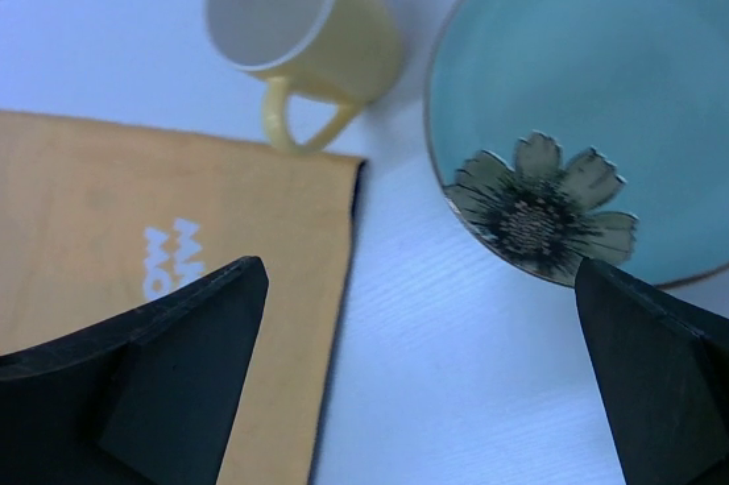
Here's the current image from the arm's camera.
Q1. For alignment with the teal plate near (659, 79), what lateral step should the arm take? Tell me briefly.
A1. Close to 12.2 cm to the right.

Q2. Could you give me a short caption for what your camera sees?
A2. A gripper hovers over a white table with tableware and an orange-tan cloth.

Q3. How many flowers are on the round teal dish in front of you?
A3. Just one.

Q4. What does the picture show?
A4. Your two dark gripper fingers are above a pale tabletop that holds a yellow cup, a teal plate with a flower design and an orange-tan cloth-like item with white lettering.

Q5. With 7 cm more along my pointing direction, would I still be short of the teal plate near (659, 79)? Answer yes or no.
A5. Yes

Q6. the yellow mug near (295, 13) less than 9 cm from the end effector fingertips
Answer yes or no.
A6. No

